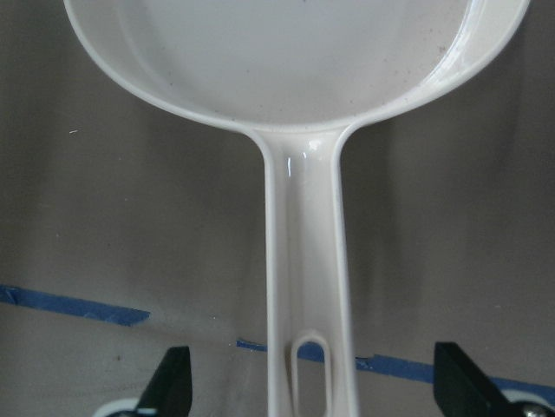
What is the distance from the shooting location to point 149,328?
225mm

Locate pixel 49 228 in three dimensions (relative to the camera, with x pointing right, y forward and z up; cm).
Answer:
(-13.0, 22.8, -1.1)

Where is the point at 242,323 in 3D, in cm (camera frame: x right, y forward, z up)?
(-2.0, 22.3, -6.3)

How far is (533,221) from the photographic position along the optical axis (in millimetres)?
214

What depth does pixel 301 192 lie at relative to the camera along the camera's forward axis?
5.67 inches

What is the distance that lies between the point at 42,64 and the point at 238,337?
0.622ft

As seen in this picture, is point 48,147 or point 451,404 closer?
point 451,404

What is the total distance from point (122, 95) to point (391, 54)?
0.149 m

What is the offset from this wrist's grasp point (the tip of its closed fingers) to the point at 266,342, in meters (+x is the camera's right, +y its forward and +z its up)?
(-0.019, 0.062, -0.015)

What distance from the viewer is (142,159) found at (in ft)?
0.739

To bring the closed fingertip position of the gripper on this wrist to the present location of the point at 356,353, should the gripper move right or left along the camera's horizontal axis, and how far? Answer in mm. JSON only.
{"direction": "right", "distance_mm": 31}

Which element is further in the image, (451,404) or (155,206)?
(155,206)

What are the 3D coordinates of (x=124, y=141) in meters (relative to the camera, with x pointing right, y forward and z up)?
(-0.086, 0.226, 0.039)

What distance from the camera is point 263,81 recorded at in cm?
21.8

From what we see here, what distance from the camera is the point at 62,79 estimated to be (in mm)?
228

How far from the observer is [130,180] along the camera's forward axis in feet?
0.741

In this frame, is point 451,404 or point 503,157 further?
point 503,157

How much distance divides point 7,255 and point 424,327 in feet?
0.779

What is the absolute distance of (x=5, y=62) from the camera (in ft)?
0.753

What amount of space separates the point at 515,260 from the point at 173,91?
0.205 metres

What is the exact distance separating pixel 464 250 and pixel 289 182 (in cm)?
12.4

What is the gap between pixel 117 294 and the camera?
8.91 inches

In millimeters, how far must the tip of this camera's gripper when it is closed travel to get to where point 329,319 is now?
27

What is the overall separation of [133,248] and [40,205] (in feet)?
0.196

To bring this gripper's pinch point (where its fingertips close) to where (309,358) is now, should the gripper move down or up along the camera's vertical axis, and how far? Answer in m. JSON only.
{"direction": "down", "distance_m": 0.023}
